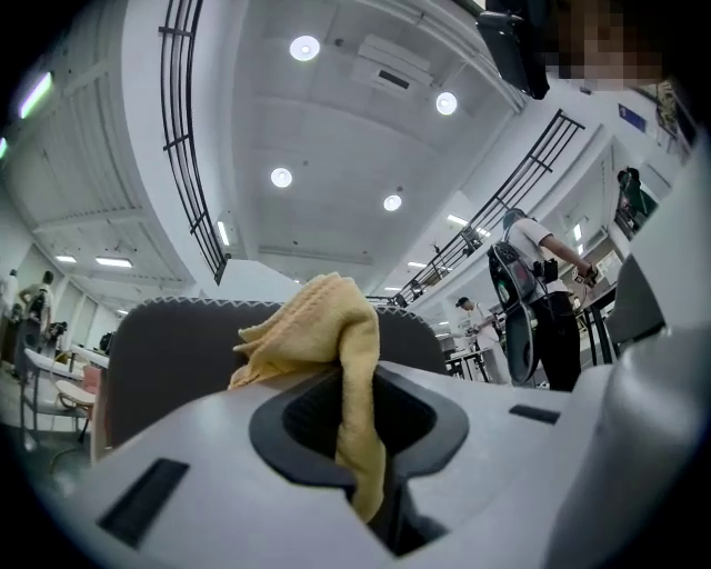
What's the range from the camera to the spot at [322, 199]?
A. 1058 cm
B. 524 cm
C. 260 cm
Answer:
B
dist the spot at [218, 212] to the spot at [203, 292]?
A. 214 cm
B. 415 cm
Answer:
A
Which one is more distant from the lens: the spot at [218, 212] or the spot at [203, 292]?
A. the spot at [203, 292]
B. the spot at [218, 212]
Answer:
B
